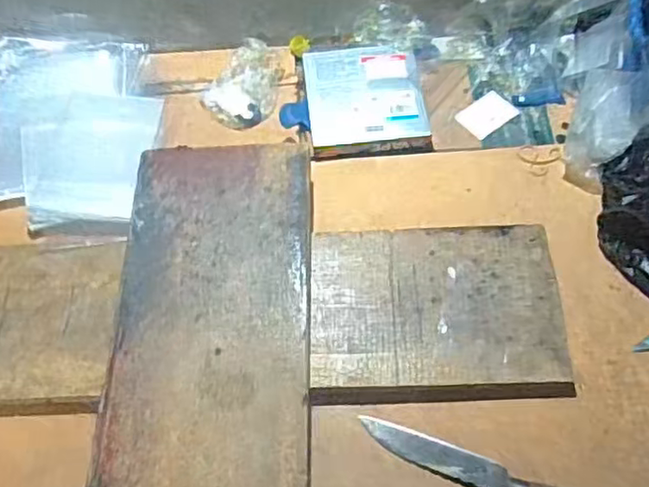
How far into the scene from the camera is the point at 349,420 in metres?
0.56

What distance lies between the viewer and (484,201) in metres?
0.68

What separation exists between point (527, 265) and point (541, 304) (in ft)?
0.14

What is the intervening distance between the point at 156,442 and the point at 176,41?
1.725 feet

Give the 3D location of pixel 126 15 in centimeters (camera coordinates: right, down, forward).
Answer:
(-25.0, -28.7, 76.9)

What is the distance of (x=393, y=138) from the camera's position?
700 millimetres

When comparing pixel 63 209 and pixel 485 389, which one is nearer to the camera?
pixel 485 389

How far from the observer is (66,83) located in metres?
0.76

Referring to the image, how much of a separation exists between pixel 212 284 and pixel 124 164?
22.2 cm

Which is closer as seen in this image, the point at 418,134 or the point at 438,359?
the point at 438,359

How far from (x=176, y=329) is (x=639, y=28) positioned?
0.54 meters

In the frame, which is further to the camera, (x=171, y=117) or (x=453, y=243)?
(x=171, y=117)

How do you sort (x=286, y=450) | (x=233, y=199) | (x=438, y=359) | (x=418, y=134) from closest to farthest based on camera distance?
(x=286, y=450) → (x=438, y=359) → (x=233, y=199) → (x=418, y=134)

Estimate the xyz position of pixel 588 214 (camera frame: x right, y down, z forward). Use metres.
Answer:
(0.279, -0.031, 0.644)

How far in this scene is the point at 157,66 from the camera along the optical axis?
2.607 ft

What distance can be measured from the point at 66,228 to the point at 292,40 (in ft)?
1.22

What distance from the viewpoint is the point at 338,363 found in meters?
0.57

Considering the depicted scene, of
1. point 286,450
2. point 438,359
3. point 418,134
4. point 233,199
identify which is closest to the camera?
point 286,450

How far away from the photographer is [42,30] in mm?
794

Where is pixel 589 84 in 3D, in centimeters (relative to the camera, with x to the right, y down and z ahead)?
(29.2, -17.5, 66.9)

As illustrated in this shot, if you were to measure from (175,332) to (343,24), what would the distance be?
0.45 metres

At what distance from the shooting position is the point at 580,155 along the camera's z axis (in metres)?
0.67

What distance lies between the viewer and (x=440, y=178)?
27.45 inches
